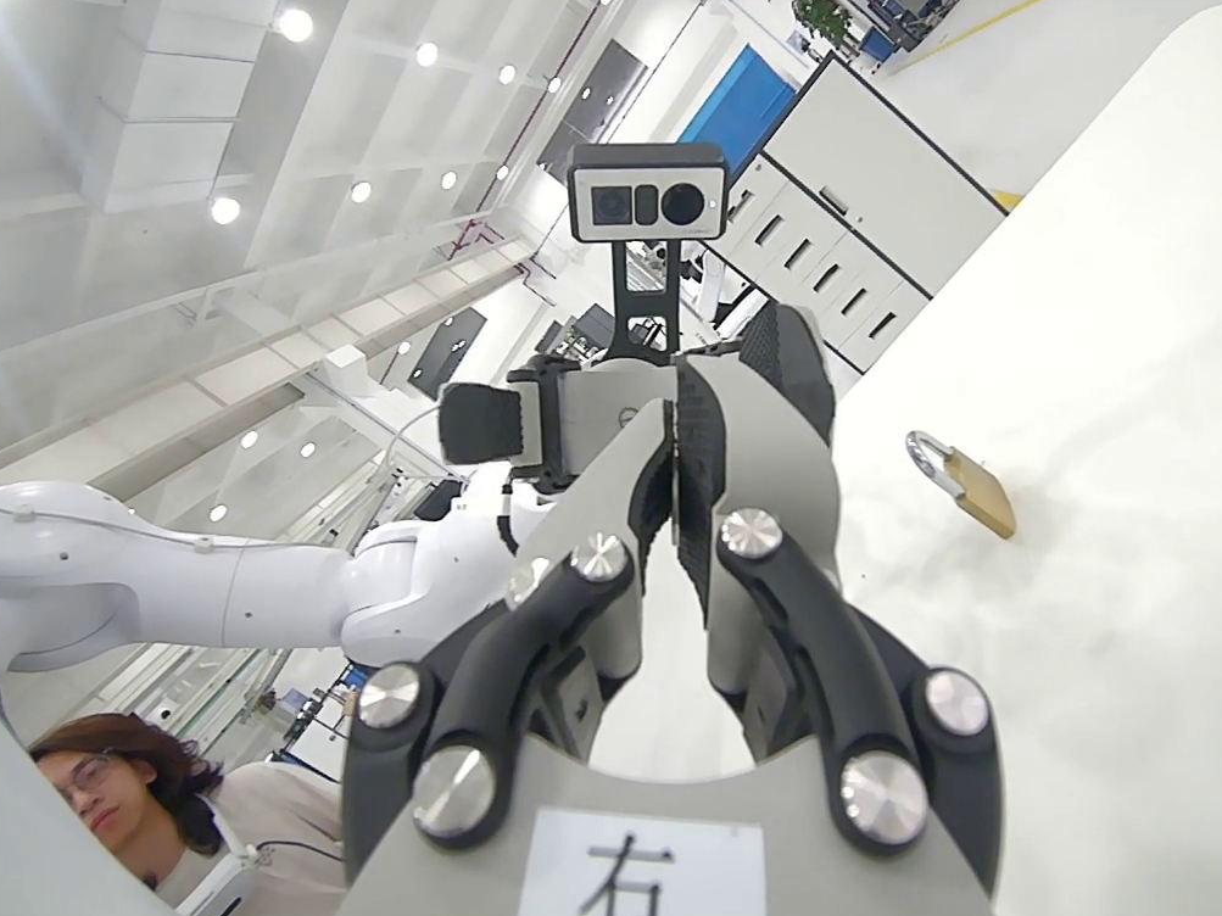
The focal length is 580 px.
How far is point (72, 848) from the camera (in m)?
0.297
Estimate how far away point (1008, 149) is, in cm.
245.7
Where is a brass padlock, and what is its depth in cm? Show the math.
Location: (965, 487)
Endpoints: (910, 432), (1017, 528)
Apparent size = √((1017 − 910)² + (528 − 432)²) = 144 px
True size ≈ 6.9 cm
Distance = focal length × true size ÷ apparent size = 580 × 6.9 ÷ 144 = 27.8 cm
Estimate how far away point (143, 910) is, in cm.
30.2
